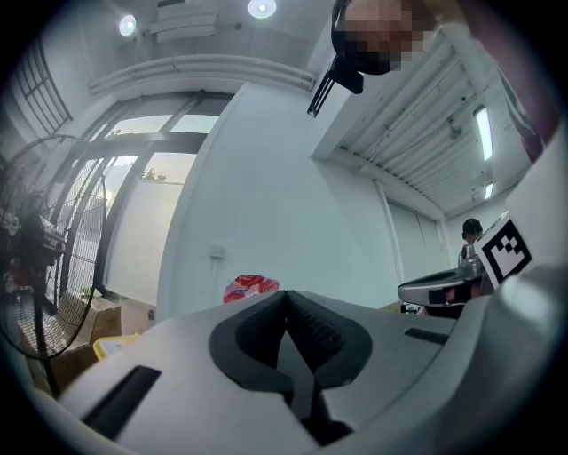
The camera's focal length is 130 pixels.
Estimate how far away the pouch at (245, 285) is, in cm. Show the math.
Real size ≈ 18.6 cm
Opposite edges: (225, 291), (273, 279)
Size in pixels = √((273 - 225)² + (291 - 279)²) = 49 px
Distance = focal length × real size / size in pixels = 130 × 18.6 / 49 = 49.3 cm
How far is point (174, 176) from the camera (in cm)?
129.6
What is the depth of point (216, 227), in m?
0.94
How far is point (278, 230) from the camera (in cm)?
107.9
